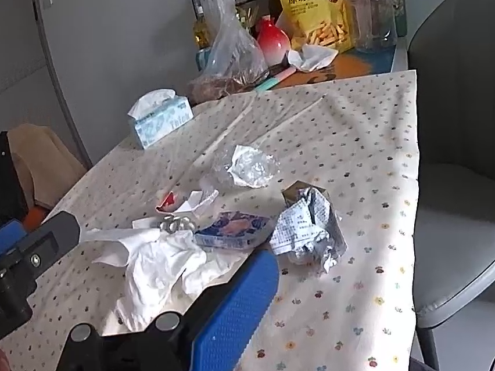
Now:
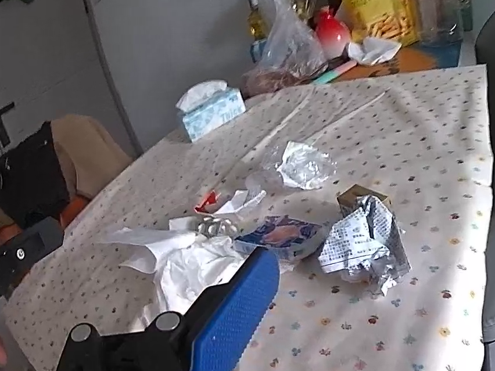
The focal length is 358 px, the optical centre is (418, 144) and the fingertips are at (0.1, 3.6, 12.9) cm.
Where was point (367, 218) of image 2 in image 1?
[309, 206]
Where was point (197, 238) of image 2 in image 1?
[161, 233]
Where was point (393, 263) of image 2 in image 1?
[332, 245]
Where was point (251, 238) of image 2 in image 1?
[209, 232]
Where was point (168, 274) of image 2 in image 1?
[139, 266]
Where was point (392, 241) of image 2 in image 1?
[331, 226]
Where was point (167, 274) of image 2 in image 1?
[138, 266]
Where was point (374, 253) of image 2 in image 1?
[316, 236]
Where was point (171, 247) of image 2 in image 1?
[141, 241]
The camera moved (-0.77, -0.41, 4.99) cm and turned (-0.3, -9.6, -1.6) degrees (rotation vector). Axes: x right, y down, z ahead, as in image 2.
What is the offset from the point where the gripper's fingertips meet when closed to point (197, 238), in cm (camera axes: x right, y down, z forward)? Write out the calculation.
Match in image 1: (161, 233)
Lens distortion: too large to triangulate
Depth by eye ≈ 27.5 cm
Right of the camera ≈ -20.3 cm
Down from the camera ≈ 8.6 cm
From the fingertips = (right, down, depth) - fingertips = (-20.3, 8.6, 27.5) - (0.1, 3.6, 12.9) = (-20.4, 5.0, 14.6) cm
Would the fingertips close on that exact spot? no
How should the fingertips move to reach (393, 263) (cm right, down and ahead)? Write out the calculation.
Match in image 1: (332, 245)
Lens distortion: small
Corrected for the turn = (332, 245) rotated by (0.3, 9.6, 1.6) degrees = (391, 239)
Disparity in y = 239 - 263 = -24 px
Pixels from centre = 239 - 144 = 95 px
Depth = (focal length × move down - pixels from centre × move ahead) / disparity = (358 × (-0.41) - 95 × 4.99) / (-24) = (-146.78 - 474.05) / (-24) = -620.83 / (-24) = 25.9 cm
Right of the camera ≈ -1.9 cm
Down from the camera ≈ 9.0 cm
From the fingertips = (right, down, depth) - fingertips = (-1.9, 9.0, 25.9) - (0.1, 3.6, 12.9) = (-2.0, 5.4, 13.0) cm
Would the fingertips close on that exact spot? no
